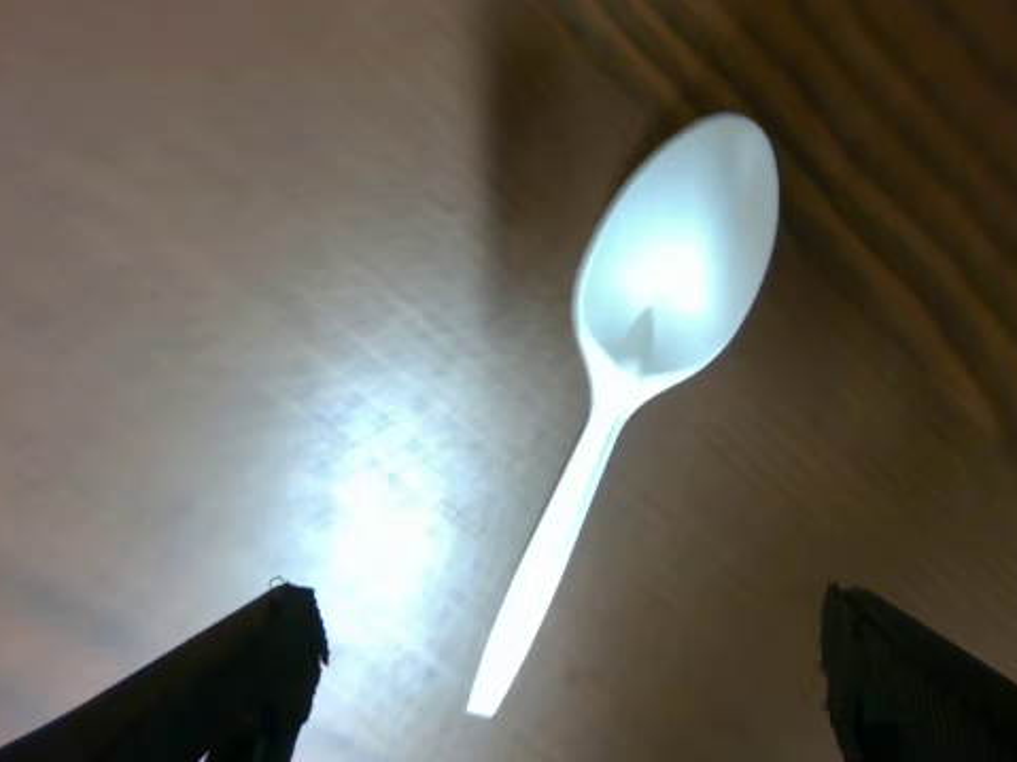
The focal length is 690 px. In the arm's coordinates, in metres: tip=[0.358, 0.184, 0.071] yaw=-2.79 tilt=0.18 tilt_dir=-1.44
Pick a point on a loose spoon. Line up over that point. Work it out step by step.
Loose spoon: at (654, 296)
Going straight down, the gripper lands at: (548, 428)
Offset right in the image ≈ 0.024 m
Offset up in the image ≈ 0.035 m
Image right, in the arm's axes = (cos(yaw), sin(yaw)) = (cos(-2.79), sin(-2.79)) = (-0.939, -0.344)
Image up, in the arm's axes = (-sin(yaw), cos(yaw)) = (0.344, -0.939)
Move = offset right × image right + offset up × image up = 0.024 × (-0.939, -0.344) + 0.035 × (0.344, -0.939) = (-0.010, -0.041) m
New position = tip + move = (0.358, 0.184) + (-0.010, -0.041) = (0.348, 0.143) m
Distance to move = √((-0.010)² + (-0.041)²) = 0.042 m
Already lined up (within 0.02 m)? 0.042 ≥ 0.02, so no
